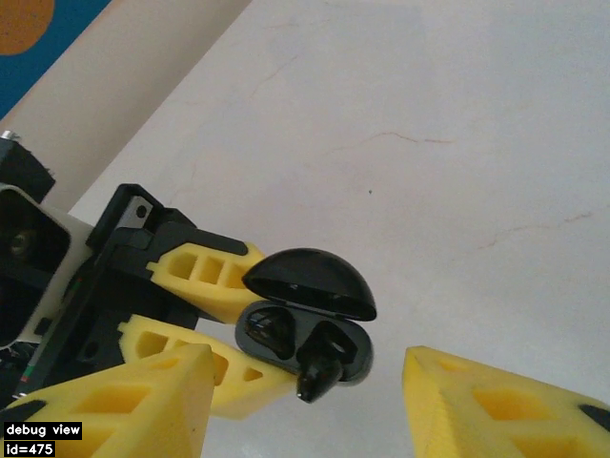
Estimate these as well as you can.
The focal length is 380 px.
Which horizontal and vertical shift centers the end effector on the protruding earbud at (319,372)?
right: 0.1 inches, down: 0.7 inches
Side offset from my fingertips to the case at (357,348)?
right: 0.6 inches
